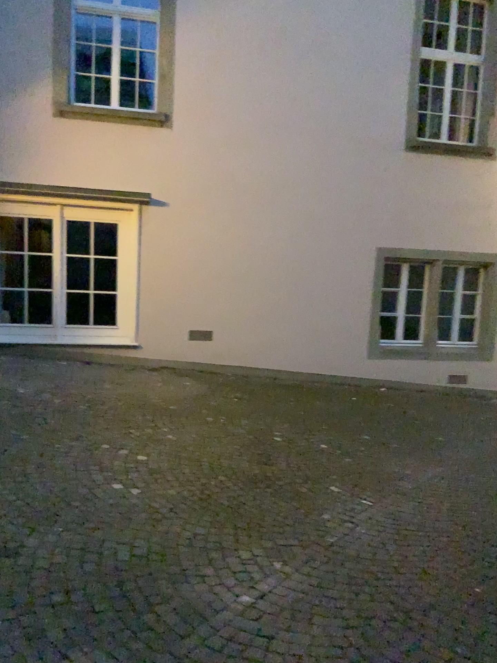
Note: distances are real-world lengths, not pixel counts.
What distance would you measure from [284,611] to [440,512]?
168 centimetres

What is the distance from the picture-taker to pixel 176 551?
9.45ft

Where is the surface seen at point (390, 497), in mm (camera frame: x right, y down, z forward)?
(1035, 1248, 3969)

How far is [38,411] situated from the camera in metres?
4.68

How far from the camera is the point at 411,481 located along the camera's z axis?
4316mm

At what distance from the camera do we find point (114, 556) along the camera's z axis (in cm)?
275

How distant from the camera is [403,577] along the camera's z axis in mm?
2824

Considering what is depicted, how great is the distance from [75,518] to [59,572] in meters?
0.52

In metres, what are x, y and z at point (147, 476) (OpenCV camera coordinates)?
(-0.68, 1.04, 3.75)

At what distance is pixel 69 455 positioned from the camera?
3896 millimetres

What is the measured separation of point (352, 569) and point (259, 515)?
0.74 m

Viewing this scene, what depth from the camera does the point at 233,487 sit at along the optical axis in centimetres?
382

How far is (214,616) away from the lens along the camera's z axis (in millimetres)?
2408

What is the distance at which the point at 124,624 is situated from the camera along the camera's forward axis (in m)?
2.29

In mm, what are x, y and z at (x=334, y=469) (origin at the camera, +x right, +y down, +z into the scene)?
(702, 1173, 4465)
